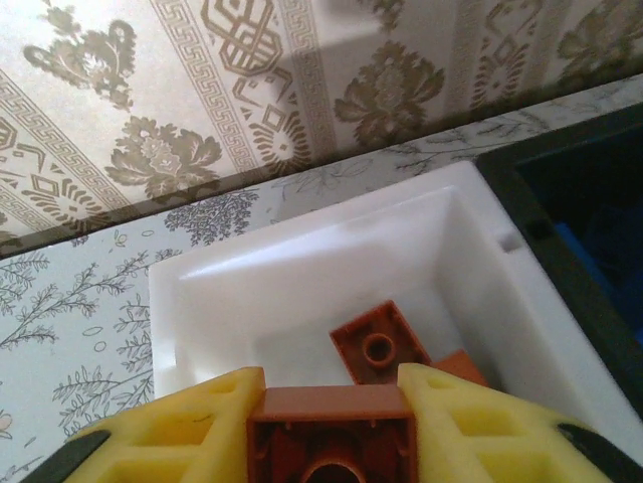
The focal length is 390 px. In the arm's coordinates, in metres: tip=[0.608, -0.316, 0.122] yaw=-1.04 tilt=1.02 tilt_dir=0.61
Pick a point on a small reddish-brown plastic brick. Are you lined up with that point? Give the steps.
Small reddish-brown plastic brick: pixel (332, 442)
Going straight down, the gripper lands at: (332, 385)
Offset right in the image ≈ 0.000 m
Offset up in the image ≈ -0.013 m
Image right, in the arm's axes = (cos(yaw), sin(yaw)) = (cos(-1.04), sin(-1.04)) = (0.506, -0.862)
Image up, in the arm's axes = (-sin(yaw), cos(yaw)) = (0.862, 0.506)
Move = offset right · image right + offset up · image up = 0.000 · (0.506, -0.862) + (-0.013) · (0.862, 0.506) = (-0.011, -0.007) m
New position = tip + move = (0.608, -0.316) + (-0.011, -0.007) = (0.597, -0.323) m
Length of the move = √((-0.011)² + (-0.007)²) = 0.013 m
Lined up (within 0.02 m)? 0.013 < 0.02, so yes
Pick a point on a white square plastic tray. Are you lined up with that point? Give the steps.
White square plastic tray: pixel (301, 271)
Going straight down, the gripper lands at: (332, 385)
Offset right in the image ≈ -0.015 m
Offset up in the image ≈ 0.048 m
Image right, in the arm's axes = (cos(yaw), sin(yaw)) = (cos(-1.04), sin(-1.04)) = (0.506, -0.862)
Image up, in the arm's axes = (-sin(yaw), cos(yaw)) = (0.862, 0.506)
Move = offset right · image right + offset up · image up = -0.015 · (0.506, -0.862) + 0.048 · (0.862, 0.506) = (0.034, 0.037) m
New position = tip + move = (0.608, -0.316) + (0.034, 0.037) = (0.642, -0.279) m
Length of the move = √(0.034² + 0.037²) = 0.050 m
Lined up (within 0.02 m)? 0.050 ≥ 0.02, so no
